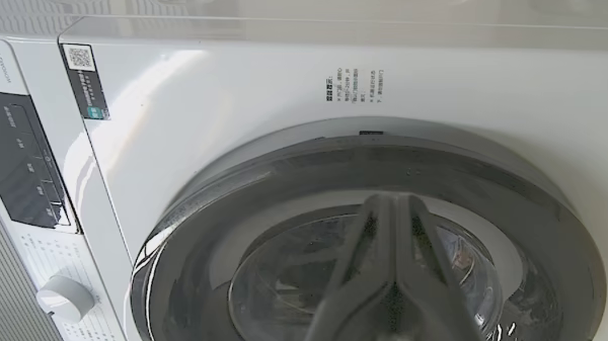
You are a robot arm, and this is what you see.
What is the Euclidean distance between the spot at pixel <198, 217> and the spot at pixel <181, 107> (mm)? 87 millimetres
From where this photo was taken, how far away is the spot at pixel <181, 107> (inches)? 16.0 inches
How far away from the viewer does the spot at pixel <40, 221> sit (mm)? 505 millimetres
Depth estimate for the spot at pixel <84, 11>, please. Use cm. 42.0 centimetres
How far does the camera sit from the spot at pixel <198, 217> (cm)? 41.5 centimetres
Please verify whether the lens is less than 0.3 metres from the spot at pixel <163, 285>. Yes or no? No
